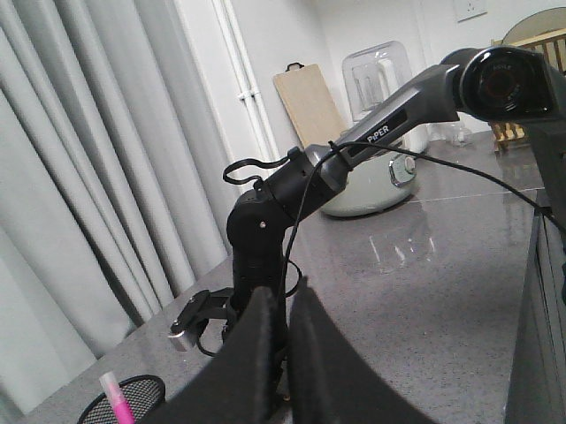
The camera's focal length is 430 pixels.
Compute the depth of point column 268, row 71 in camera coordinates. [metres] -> Point column 268, row 71 sits about 1.215 m away.
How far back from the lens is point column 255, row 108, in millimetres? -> I'd estimate 1152 mm.
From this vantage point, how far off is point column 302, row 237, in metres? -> About 0.997 m from the camera.
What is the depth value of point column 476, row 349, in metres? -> Maybe 0.503 m.
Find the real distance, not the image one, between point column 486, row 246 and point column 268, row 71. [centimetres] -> Close to 75.7 cm.
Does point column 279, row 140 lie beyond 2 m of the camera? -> no
